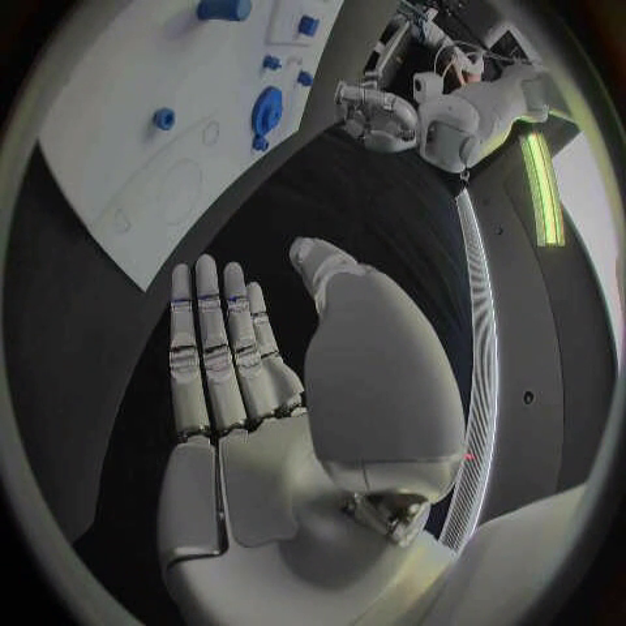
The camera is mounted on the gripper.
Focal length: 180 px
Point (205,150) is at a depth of 14.7 centimetres.
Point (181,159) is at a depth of 12.5 centimetres.
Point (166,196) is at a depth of 13.2 centimetres.
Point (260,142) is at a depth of 21.9 centimetres.
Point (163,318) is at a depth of 23.9 centimetres.
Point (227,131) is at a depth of 15.8 centimetres.
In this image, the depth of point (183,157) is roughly 12.4 centimetres.
